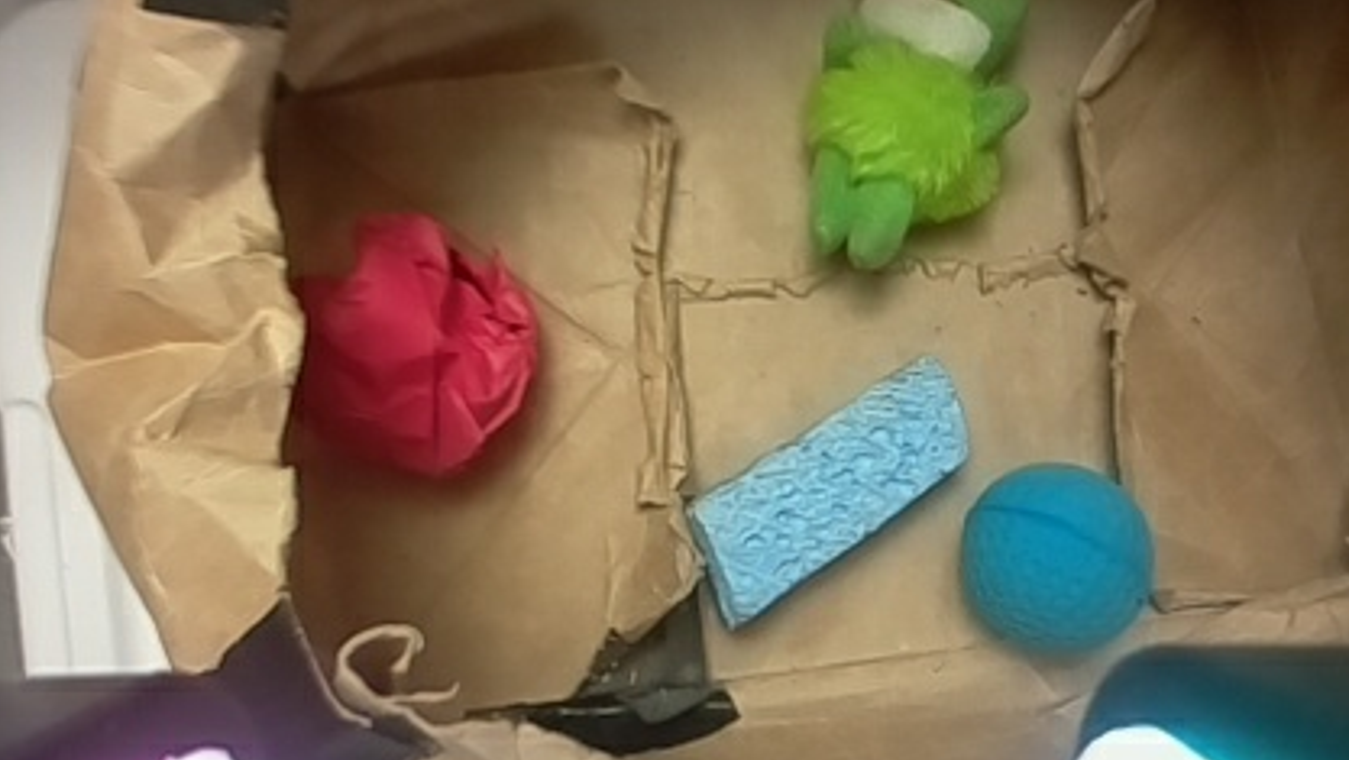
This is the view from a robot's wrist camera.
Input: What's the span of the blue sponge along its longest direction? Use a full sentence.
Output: Along its longest axis, the blue sponge measures 6.7 cm.
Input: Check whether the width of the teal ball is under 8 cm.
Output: yep
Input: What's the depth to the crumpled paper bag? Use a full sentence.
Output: From the viewpoint of this photo, the crumpled paper bag is 16.2 cm away.
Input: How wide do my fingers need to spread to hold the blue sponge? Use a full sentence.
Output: To grasp the blue sponge, the gripper must open about 2.7 cm.
